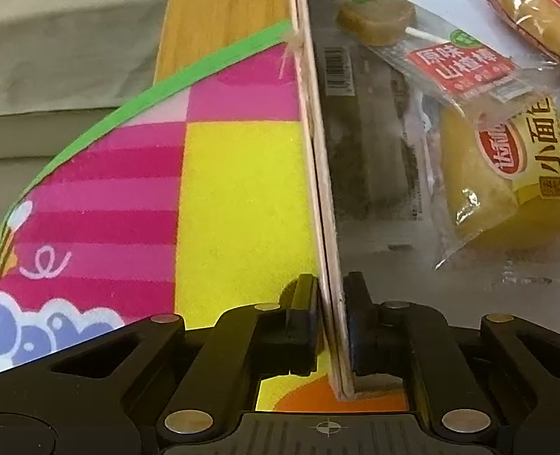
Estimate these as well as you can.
Depth to the spot at pixel (543, 406), please. Tell me briefly.
Depth: 2.4 inches.
Please give distance of the lollipop pack at pixel (376, 21) from the colourful cartoon mat at pixel (238, 184). Tell me briefly.
3.7 inches
What's the distance from my viewpoint to the spot at pixel (51, 450)? Answer in a sentence.
It's about 2.2 inches away.
